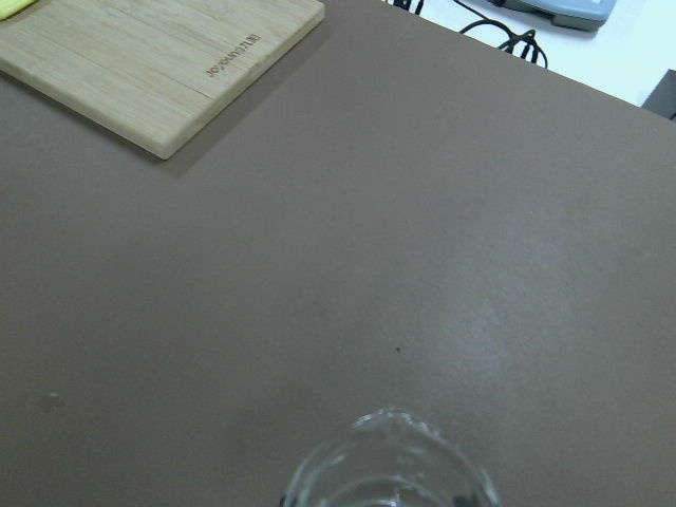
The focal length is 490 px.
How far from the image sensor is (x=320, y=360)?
31.1 cm

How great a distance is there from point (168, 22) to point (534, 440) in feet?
1.499

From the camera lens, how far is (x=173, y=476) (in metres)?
0.269

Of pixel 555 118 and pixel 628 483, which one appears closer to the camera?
pixel 628 483

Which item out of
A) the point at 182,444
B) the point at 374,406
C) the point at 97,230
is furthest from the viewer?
the point at 97,230

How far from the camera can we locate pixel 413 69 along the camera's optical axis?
47.5 centimetres

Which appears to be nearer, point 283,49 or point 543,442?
point 543,442

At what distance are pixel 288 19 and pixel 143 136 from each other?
19.1 centimetres

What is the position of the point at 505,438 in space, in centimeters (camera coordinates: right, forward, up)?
(10.0, 29.4, -11.3)

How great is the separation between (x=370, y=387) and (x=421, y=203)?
0.155 meters

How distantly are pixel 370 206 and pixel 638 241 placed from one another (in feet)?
0.699

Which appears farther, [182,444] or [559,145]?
[559,145]

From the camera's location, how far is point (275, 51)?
445 mm

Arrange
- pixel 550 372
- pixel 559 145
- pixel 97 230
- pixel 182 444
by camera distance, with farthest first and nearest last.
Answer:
1. pixel 559 145
2. pixel 97 230
3. pixel 550 372
4. pixel 182 444

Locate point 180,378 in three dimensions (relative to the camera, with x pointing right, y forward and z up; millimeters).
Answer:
(-97, 298, -77)

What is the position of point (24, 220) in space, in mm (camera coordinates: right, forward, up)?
(-225, 349, 23)

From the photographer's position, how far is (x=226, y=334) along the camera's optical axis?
31.6 cm

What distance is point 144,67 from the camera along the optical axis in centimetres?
41.8

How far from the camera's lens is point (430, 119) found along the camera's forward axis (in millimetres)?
439

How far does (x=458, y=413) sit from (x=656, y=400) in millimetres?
132

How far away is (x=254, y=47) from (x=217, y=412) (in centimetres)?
31.9

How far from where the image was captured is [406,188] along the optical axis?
39.4cm

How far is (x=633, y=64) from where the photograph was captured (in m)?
0.665
